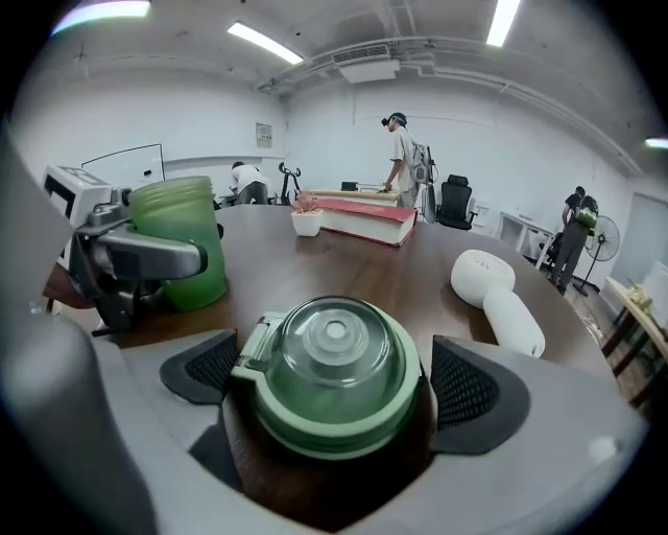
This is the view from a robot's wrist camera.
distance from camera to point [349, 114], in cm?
That's 247.0 cm.
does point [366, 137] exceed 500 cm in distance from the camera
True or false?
false
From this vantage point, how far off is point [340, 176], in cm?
The camera is 314.4 cm from point [340, 176].
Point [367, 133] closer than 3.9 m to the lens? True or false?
true
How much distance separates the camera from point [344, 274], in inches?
About 7.8 in from the camera.
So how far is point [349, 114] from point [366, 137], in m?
approx 0.642 m
